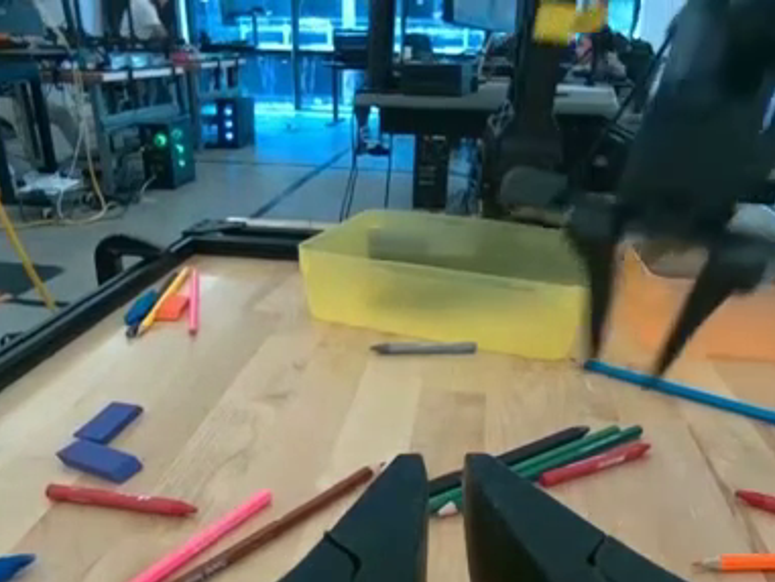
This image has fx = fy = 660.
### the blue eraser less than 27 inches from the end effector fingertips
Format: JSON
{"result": true}

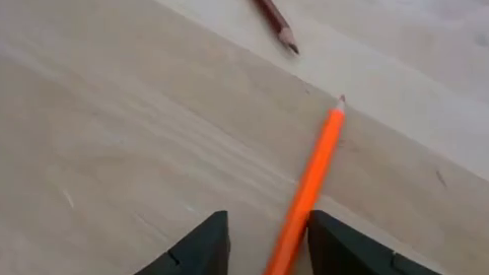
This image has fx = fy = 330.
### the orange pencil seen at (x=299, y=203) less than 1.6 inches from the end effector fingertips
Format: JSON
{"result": true}

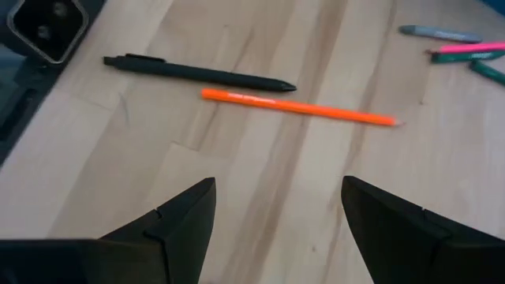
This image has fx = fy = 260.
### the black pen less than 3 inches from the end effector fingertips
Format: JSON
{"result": false}

